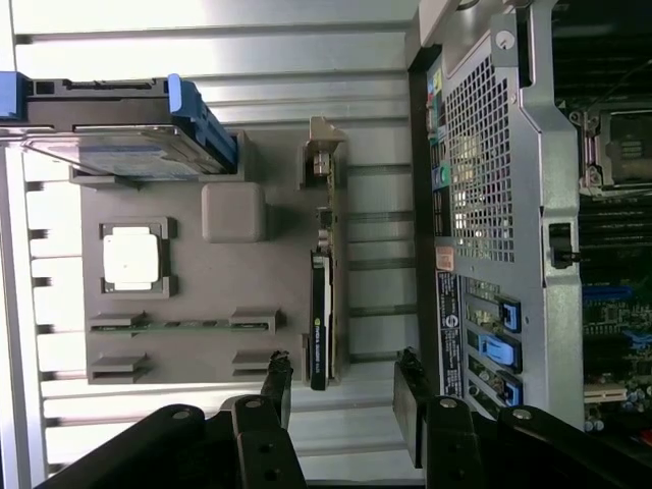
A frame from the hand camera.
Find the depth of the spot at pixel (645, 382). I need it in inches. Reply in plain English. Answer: 13.1 inches from the camera.
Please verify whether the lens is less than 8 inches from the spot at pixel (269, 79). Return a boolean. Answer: false
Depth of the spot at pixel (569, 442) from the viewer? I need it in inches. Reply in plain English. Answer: It's about 3.4 inches away.
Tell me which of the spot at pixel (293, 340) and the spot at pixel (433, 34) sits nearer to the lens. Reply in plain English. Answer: The spot at pixel (433, 34) is closer.
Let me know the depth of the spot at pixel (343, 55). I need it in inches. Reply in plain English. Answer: Around 13.1 inches.
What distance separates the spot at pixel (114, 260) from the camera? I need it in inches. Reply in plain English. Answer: Roughly 12.2 inches.
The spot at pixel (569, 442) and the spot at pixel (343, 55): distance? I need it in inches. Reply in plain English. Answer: Estimated: 12.7 inches.
